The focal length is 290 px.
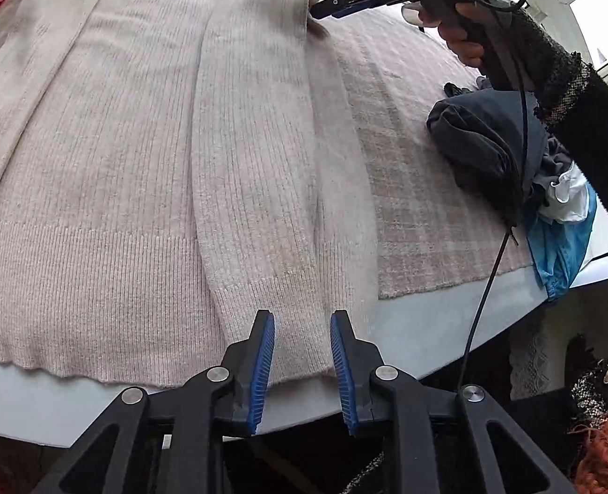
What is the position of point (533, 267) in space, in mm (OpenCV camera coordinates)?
(367, 35, 348)

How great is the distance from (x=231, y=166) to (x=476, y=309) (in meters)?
0.261

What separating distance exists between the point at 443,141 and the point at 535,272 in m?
0.281

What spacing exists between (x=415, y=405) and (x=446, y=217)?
0.782 feet

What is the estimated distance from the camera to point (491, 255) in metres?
0.285

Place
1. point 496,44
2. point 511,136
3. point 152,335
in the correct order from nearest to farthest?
point 152,335, point 496,44, point 511,136

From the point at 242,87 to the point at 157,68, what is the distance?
0.075m

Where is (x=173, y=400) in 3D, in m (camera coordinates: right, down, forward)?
(-0.040, 0.048, 0.073)

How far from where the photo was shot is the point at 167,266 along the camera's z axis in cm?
14.5

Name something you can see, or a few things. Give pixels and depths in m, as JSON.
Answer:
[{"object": "cream ribbed-knit cardigan", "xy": [111, 169], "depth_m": 0.143}, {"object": "pink-and-white plaid woven cover", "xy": [420, 188], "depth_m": 0.255}]

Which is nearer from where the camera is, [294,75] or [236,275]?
[236,275]

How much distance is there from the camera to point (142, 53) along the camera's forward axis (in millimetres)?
170

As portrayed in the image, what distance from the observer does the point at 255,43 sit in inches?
8.22

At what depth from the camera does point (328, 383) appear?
0.165 m

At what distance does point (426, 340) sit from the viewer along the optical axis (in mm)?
209

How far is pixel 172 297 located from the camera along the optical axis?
0.465 ft

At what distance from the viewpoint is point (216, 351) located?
0.472 ft

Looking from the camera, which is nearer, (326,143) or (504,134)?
(326,143)
